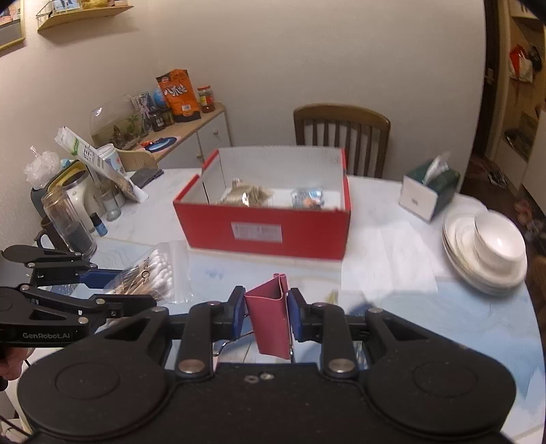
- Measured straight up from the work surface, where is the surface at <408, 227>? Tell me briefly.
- Measured up from the work surface, the surface at <408, 227> is at 0.0 cm.
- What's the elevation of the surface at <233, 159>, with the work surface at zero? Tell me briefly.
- Relative to the work surface, the height of the surface at <233, 159> is 8.3 cm.
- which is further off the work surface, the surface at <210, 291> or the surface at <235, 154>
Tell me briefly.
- The one that's higher is the surface at <235, 154>.
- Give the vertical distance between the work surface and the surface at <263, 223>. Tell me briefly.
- The surface at <263, 223> is 7.8 cm above the work surface.
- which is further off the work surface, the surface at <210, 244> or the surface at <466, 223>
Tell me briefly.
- Of the surface at <210, 244> and the surface at <466, 223>, the surface at <466, 223> is higher.
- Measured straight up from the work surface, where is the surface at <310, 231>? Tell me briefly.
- Relative to the work surface, the height of the surface at <310, 231> is 6.6 cm.
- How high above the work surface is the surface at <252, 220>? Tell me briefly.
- Relative to the work surface, the height of the surface at <252, 220> is 8.1 cm.
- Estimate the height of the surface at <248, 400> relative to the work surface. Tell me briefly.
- The surface at <248, 400> is 26.6 cm above the work surface.
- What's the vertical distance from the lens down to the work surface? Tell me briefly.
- The lens's height over the work surface is 32.3 cm.
